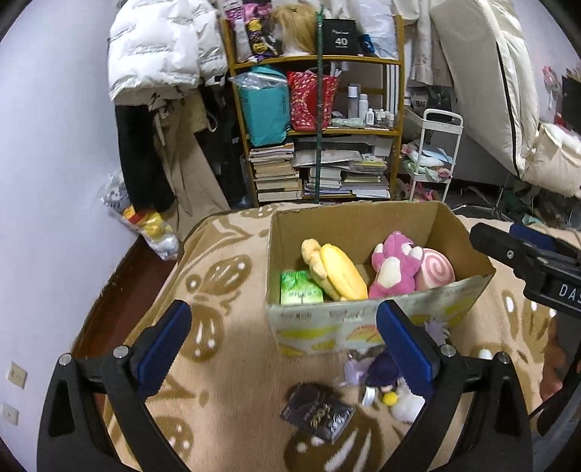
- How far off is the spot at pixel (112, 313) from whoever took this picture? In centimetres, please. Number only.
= 79.4
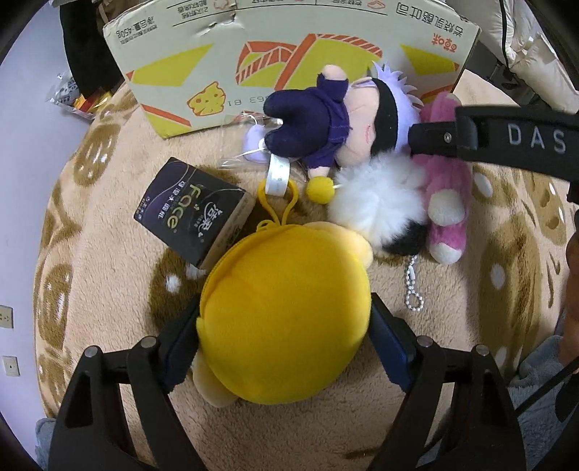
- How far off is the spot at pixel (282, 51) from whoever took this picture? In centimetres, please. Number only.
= 9.7
